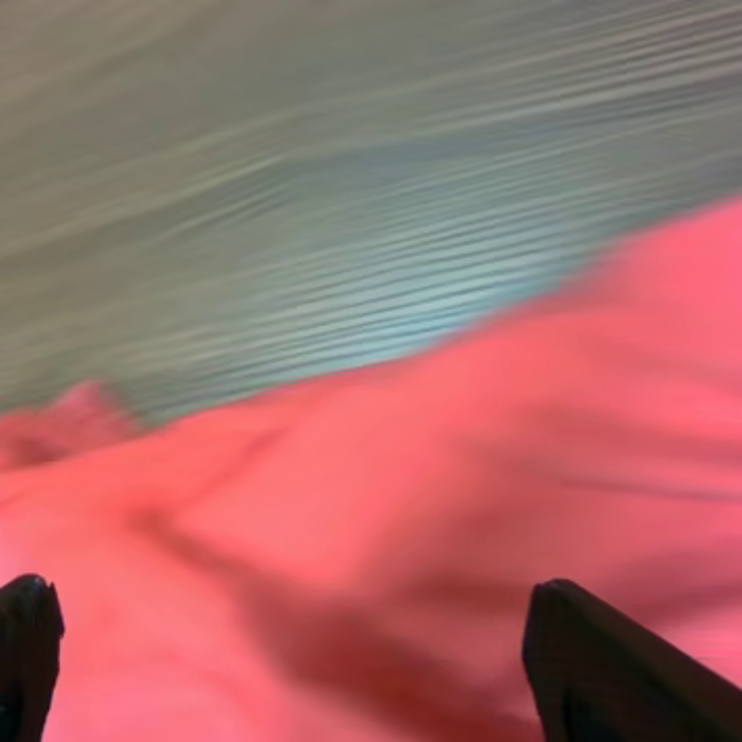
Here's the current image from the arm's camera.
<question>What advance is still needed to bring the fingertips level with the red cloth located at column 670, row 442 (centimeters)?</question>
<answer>13.9 cm</answer>
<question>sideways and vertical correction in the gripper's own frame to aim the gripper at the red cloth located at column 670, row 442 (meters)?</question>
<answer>right: 0.138 m, down: 0.054 m</answer>
